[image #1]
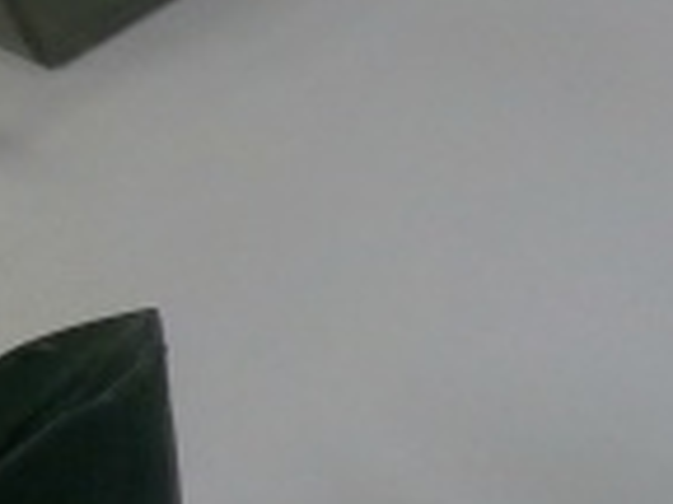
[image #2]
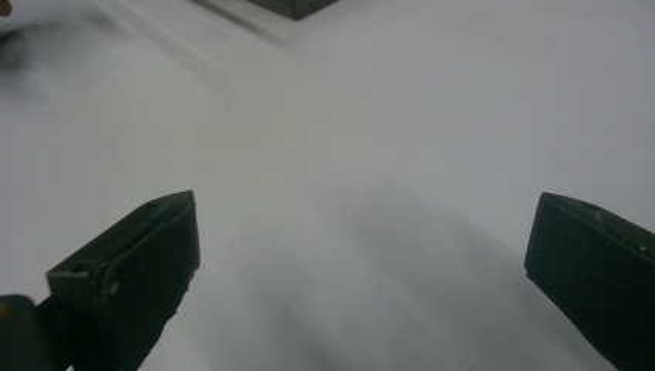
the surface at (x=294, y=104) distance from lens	9.1 inches.
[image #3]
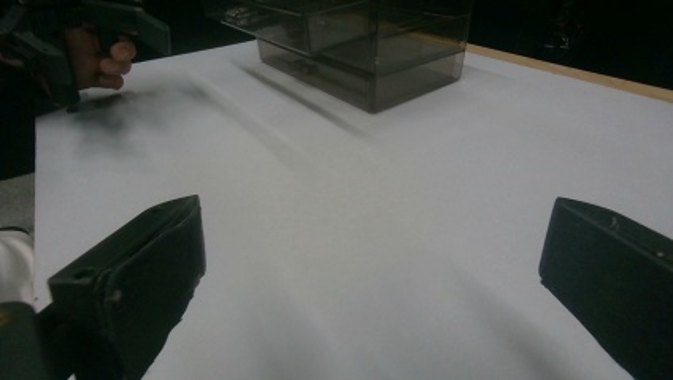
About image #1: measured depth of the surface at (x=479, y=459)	8.2 inches.
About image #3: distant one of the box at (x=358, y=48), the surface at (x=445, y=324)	The box at (x=358, y=48).
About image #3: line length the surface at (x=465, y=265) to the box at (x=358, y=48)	8.4 inches.
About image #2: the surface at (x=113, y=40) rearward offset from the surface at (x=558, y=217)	9.5 inches.
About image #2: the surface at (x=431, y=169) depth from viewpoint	7.2 inches.
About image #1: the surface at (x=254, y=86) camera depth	13.1 inches.
